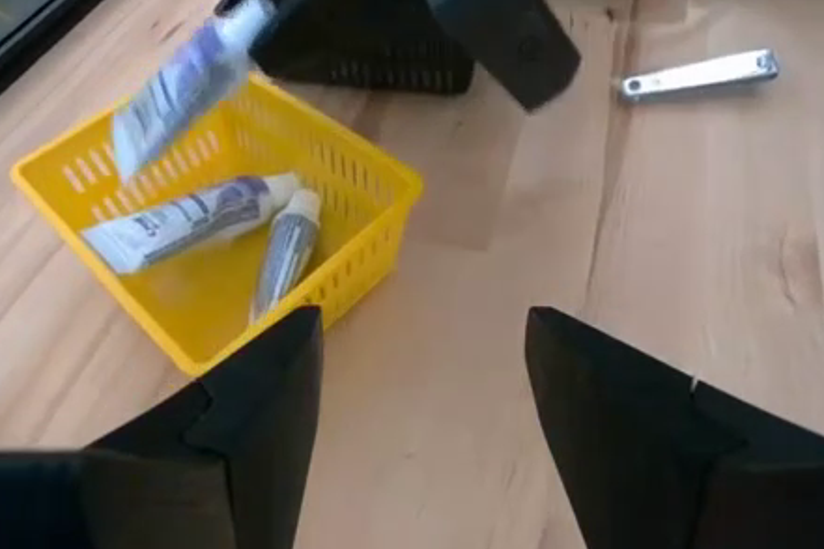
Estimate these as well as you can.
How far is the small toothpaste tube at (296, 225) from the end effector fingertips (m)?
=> The small toothpaste tube at (296, 225) is located 0.161 meters from the end effector's fingertips.
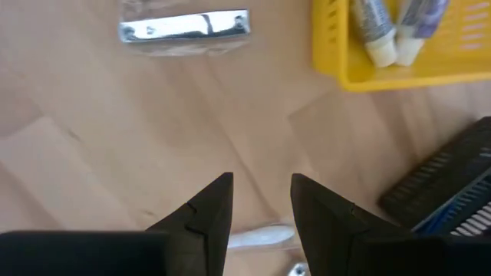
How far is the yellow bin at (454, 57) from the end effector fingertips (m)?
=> The yellow bin at (454, 57) is located 0.197 meters from the end effector's fingertips.
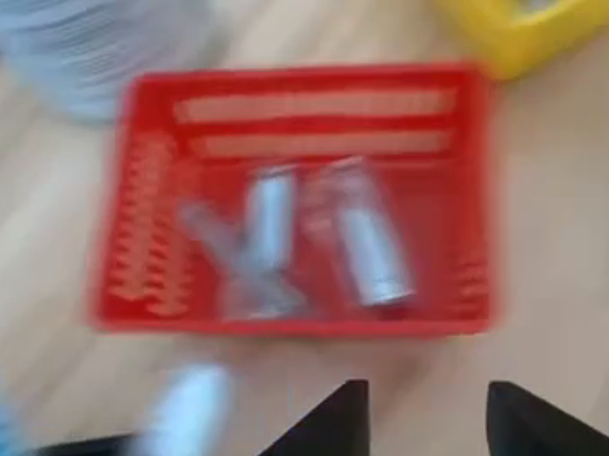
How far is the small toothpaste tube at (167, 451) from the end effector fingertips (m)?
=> The small toothpaste tube at (167, 451) is located 0.118 meters from the end effector's fingertips.
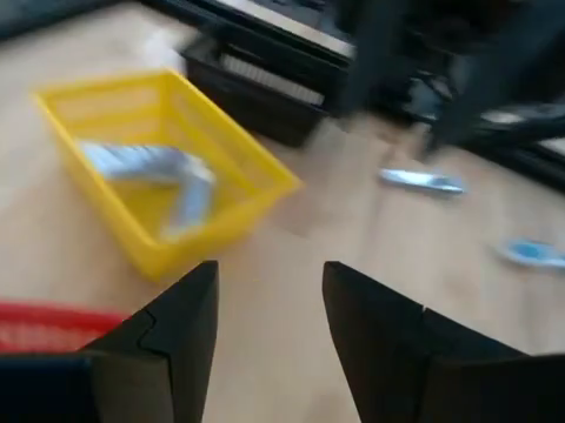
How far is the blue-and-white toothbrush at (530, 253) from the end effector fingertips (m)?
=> The blue-and-white toothbrush at (530, 253) is located 0.326 meters from the end effector's fingertips.
